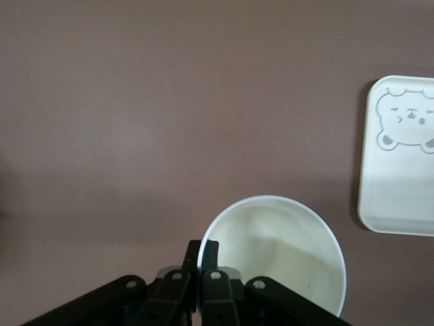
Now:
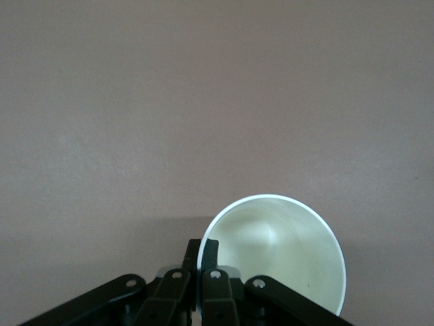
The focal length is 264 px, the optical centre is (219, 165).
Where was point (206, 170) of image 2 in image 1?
[165, 217]
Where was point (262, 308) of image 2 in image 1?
on the gripper
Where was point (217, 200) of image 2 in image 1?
[172, 235]
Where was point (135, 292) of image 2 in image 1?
on the gripper
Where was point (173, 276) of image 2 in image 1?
on the gripper
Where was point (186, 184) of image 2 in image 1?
[153, 225]
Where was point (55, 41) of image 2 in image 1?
[65, 132]
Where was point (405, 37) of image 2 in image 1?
[314, 112]
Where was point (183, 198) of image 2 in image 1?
[151, 234]
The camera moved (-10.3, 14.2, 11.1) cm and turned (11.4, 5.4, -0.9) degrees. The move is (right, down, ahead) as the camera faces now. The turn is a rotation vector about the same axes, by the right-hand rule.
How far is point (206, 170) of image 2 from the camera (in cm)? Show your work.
Match in image 1: (165, 217)
Lens distortion: small
Corrected for the turn = (165, 217) rotated by (-11.4, -5.4, 0.9) degrees = (133, 276)
Parallax in y = 276 - 170 = 106 px
Pixels from centre = 276 - 165 = 111 px
Depth = (focal length * move down - pixels from centre * move ahead) / parallax = (264 * 14.2 - 111 * 11.1) / 106 = (3748.8 - 1232.1) / 106 = 2516.7 / 106 = 23.7 cm
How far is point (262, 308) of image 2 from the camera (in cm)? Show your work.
Match in image 1: it moves with the camera, so can't triangulate
Estimated depth ~ 10.4 cm
